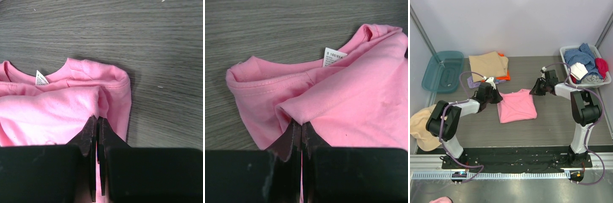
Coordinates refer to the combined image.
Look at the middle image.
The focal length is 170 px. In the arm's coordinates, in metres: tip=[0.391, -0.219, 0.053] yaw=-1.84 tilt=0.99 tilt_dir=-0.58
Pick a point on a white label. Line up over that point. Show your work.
White label: pixel (334, 57)
Spot straight below the gripper: (287, 120)
Gap right in the picture ~ 0.056 m
Gap up in the picture ~ 0.076 m
Picture right, in the arm's axes = (cos(yaw), sin(yaw)) = (cos(-1.84), sin(-1.84)) = (-0.266, -0.964)
Picture up, in the arm's axes = (-sin(yaw), cos(yaw)) = (0.964, -0.266)
Move = gap right * picture right + gap up * picture up = 0.056 * (-0.266, -0.964) + 0.076 * (0.964, -0.266) = (0.058, -0.074) m
Goal = tip + move = (0.391, -0.219) + (0.058, -0.074) = (0.449, -0.293) m
Length of the move = sqrt(0.058**2 + (-0.074)**2) = 0.094 m
Lined up to begin with (within 0.02 m)? 0.094 >= 0.02, so no
